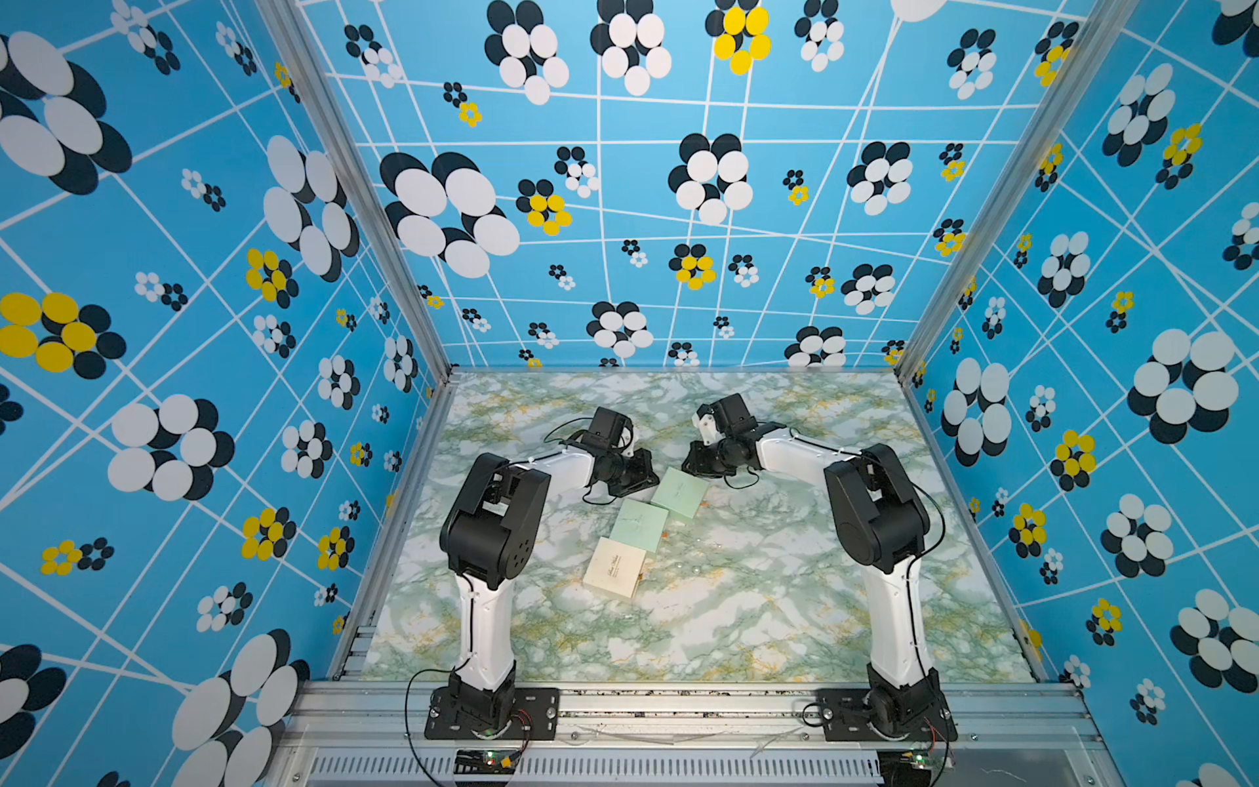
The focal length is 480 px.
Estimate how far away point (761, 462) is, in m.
0.771
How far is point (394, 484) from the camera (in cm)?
105.5
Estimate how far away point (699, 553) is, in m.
0.922
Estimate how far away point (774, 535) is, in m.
0.946
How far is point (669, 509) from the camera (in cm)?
94.2
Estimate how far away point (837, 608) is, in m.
0.859
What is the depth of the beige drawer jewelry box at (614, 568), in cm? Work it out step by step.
Actual span ≈ 9.4 cm
Edges: (590, 559), (639, 577)
Span in pixels = √((639 - 590)² + (577 - 559)²) = 52 px
Distance from the camera = focal length × actual span / span in pixels = 480 × 9.4 / 52 = 86.8 cm
